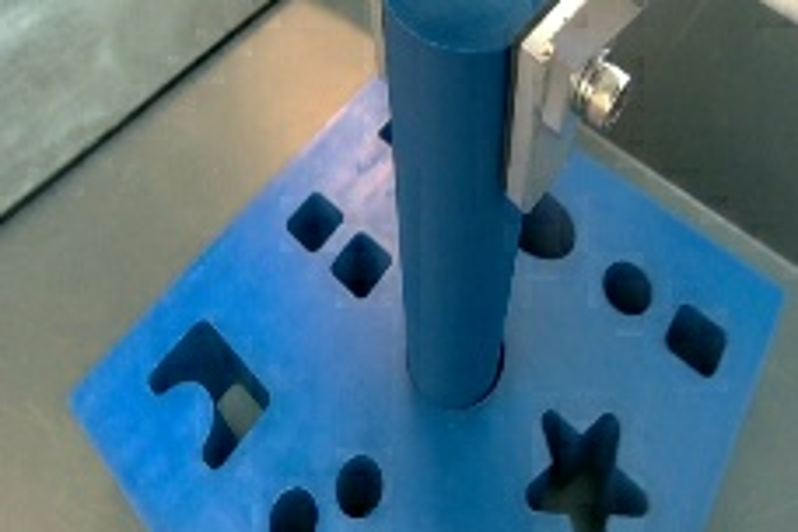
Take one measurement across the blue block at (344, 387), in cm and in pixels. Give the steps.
Physical size ≈ 24.1 cm
Endpoints: (144, 315), (704, 517)
Size in the image = sqrt((704 - 144)^2 + (517 - 315)^2) = 595 px
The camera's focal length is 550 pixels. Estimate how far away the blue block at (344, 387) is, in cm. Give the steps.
Distance = focal length * physical size / size in the image = 550 * 24.1 / 595 = 22.3 cm
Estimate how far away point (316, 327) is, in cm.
24.2
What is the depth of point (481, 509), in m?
0.204
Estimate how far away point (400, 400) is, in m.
0.225
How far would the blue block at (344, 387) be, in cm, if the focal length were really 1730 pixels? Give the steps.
Distance = focal length * physical size / size in the image = 1730 * 24.1 / 595 = 70.1 cm
